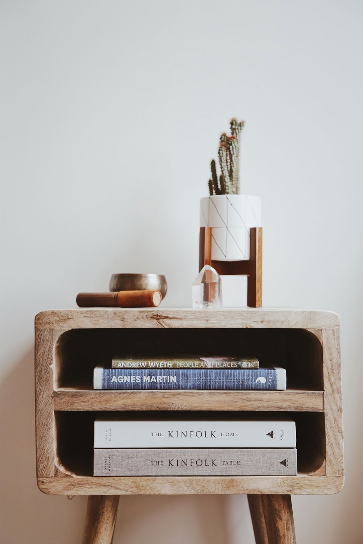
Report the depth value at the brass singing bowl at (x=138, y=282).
819 millimeters.
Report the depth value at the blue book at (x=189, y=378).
708 millimeters.
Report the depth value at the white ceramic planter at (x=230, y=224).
817 millimeters.
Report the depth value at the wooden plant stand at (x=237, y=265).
854 millimeters.
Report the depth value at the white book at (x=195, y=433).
715 millimeters.
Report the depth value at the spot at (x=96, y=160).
987 millimeters.
